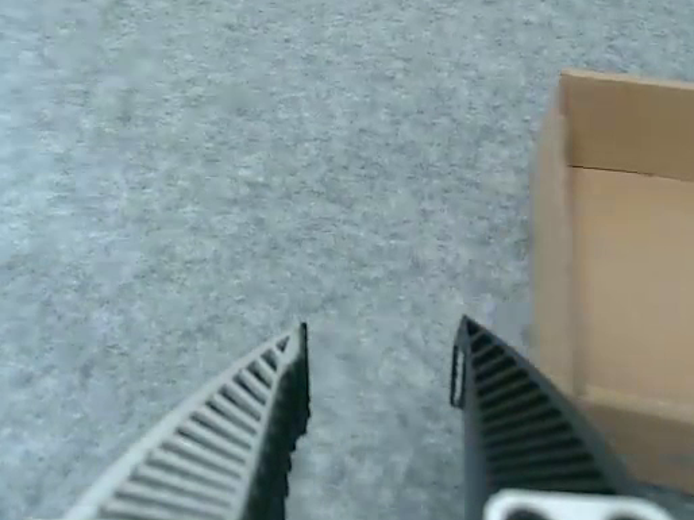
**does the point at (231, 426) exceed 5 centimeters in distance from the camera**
Yes.

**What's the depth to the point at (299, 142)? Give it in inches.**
12.3 inches.

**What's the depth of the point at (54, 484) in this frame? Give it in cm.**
20.8 centimeters.

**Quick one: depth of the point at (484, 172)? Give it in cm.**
29.4 centimeters.

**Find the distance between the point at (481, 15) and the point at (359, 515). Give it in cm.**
31.3 centimeters.

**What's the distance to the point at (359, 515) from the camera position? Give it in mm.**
200 millimeters.

